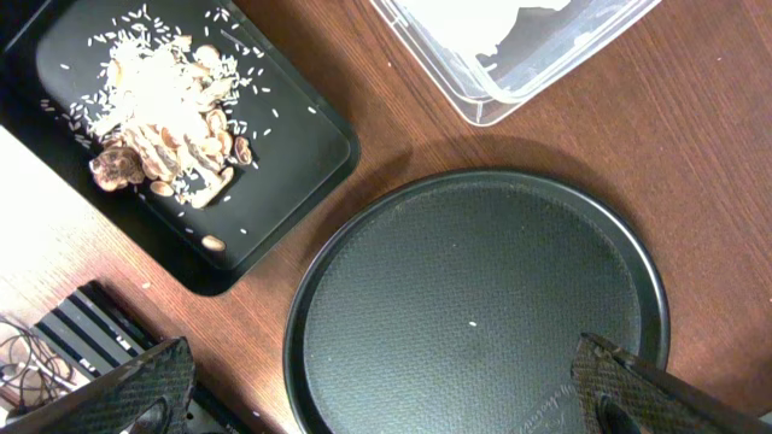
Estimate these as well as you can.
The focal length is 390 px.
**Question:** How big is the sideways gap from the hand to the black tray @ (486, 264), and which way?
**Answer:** 3.7in to the right

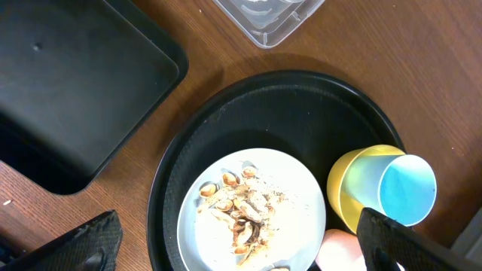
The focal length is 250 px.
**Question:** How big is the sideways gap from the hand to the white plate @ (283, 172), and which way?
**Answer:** 2.1in to the right

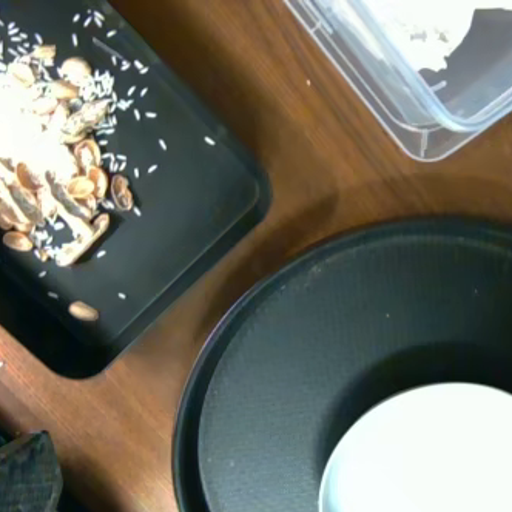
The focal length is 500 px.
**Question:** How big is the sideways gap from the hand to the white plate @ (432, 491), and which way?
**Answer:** 3.9in to the right

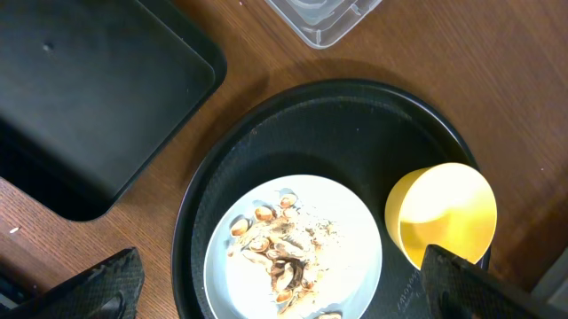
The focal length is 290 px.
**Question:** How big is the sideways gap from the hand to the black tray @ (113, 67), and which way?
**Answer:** 6.1in to the left

